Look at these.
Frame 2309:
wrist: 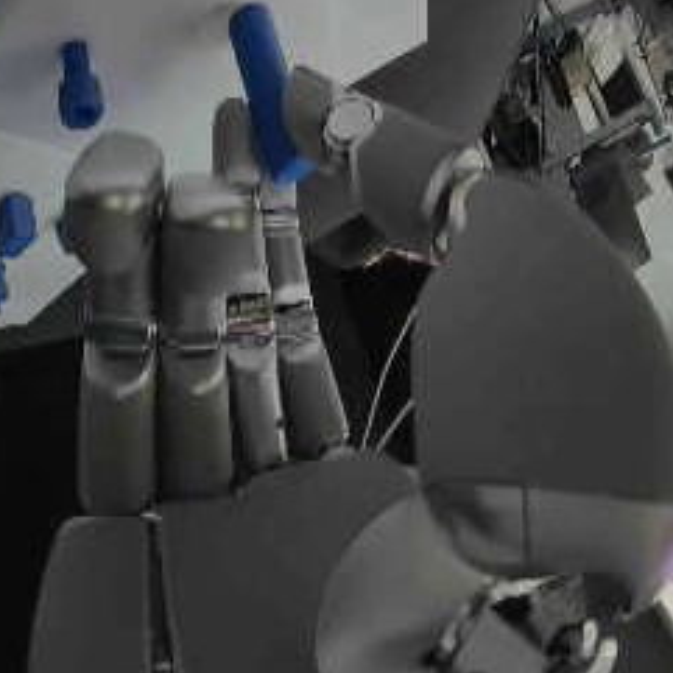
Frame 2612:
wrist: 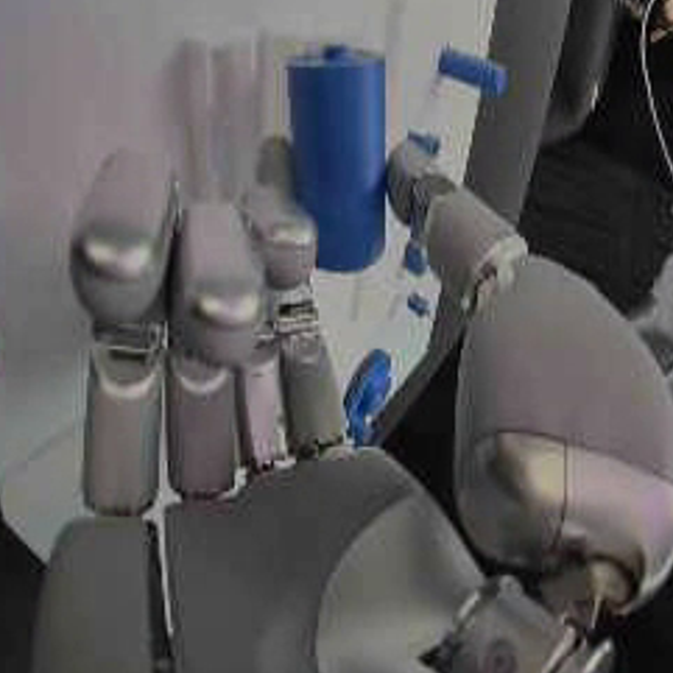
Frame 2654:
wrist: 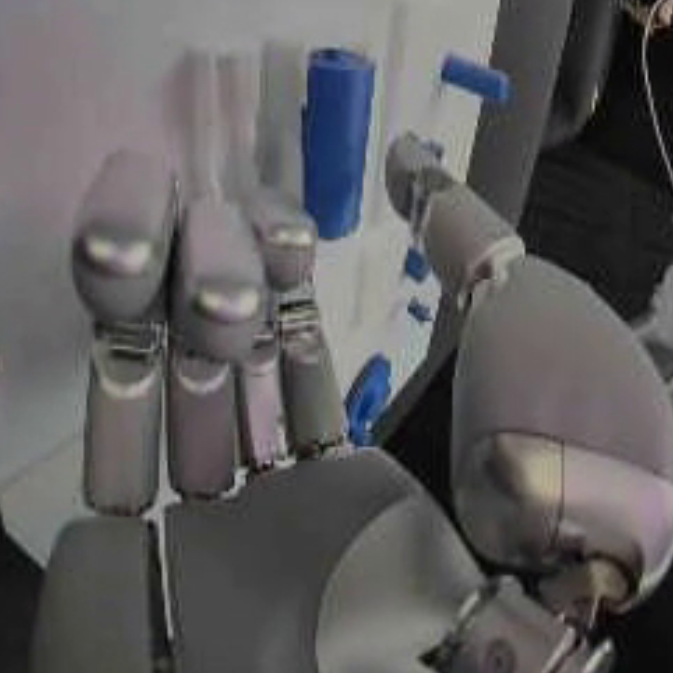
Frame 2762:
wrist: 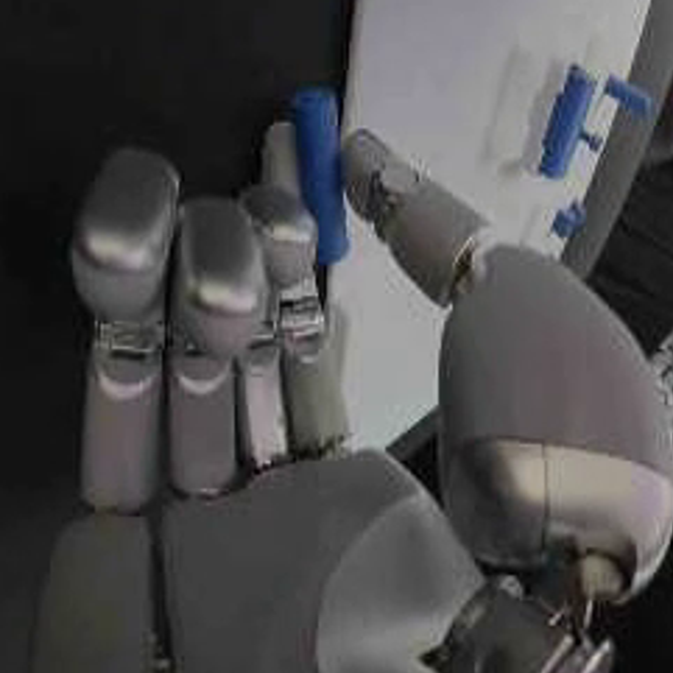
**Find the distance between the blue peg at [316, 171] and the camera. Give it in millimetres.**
118

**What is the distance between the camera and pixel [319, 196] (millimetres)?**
123

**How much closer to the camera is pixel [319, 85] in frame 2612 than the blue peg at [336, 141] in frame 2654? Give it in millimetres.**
28

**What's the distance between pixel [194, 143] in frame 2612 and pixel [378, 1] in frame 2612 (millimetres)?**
102

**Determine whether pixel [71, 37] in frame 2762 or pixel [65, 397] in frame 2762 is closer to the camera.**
pixel [71, 37] in frame 2762

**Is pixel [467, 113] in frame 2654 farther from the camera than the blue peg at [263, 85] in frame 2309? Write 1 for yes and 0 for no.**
1

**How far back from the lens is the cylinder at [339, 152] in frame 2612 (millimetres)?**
109

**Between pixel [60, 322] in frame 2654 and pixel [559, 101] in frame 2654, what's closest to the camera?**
pixel [60, 322] in frame 2654

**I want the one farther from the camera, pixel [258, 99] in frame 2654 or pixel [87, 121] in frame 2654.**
pixel [258, 99] in frame 2654

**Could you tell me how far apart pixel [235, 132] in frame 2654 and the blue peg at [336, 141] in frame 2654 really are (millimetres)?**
37

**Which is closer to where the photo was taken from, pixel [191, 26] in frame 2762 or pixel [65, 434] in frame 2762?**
pixel [191, 26] in frame 2762

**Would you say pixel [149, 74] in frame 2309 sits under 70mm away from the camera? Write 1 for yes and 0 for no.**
0

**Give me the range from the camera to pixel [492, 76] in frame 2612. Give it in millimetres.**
175

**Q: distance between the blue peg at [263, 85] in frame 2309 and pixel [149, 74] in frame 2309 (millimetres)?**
48

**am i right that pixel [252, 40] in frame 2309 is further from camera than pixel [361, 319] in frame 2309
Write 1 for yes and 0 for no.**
0

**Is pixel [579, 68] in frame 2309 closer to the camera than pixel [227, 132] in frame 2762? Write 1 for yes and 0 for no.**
0

